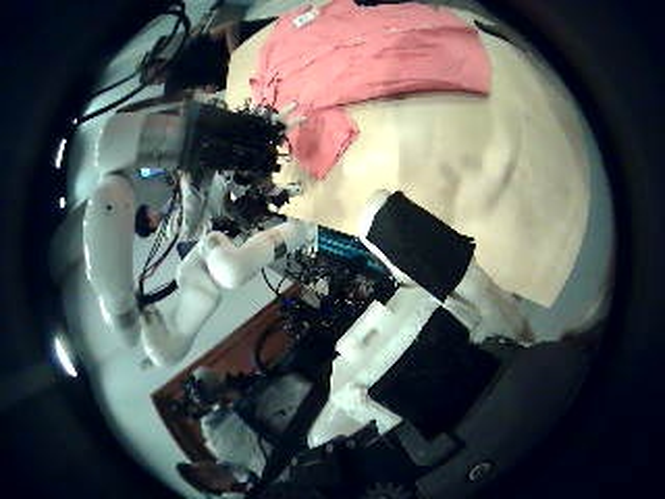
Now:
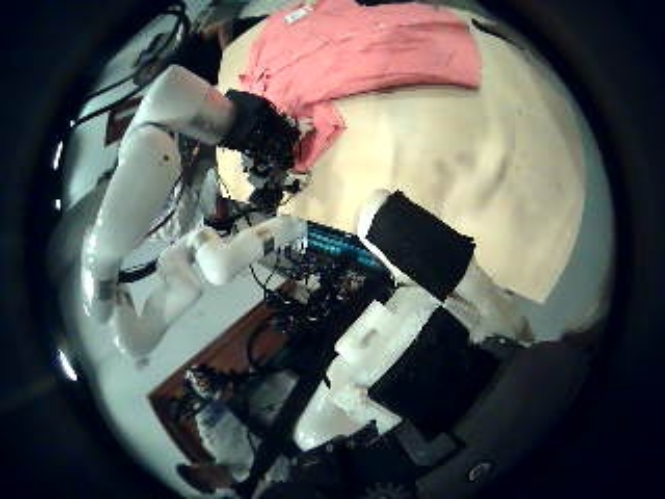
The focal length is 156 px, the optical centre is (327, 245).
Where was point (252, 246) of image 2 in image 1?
[263, 250]
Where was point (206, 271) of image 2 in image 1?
[219, 275]
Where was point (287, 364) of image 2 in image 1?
[295, 368]
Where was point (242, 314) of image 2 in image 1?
[249, 316]
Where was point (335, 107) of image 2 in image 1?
[349, 112]
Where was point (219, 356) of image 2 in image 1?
[227, 356]
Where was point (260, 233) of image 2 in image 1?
[271, 237]
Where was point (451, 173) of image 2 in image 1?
[459, 177]
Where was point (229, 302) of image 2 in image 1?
[237, 304]
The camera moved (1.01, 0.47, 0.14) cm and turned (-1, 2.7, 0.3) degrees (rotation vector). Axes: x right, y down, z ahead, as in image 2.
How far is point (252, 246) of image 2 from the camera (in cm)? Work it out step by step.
In image 1: (263, 250)
Lens distortion: small
Corrected for the turn = (263, 250) rotated by (1, -2.7, -0.3) degrees = (254, 248)
Parallax in x = 254 - 252 = 2 px, too small to triangulate
Depth by eye ≈ 38.0 cm
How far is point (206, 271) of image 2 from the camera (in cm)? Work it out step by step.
In image 1: (219, 275)
Lens distortion: too large to triangulate
Depth by eye ≈ 30.0 cm
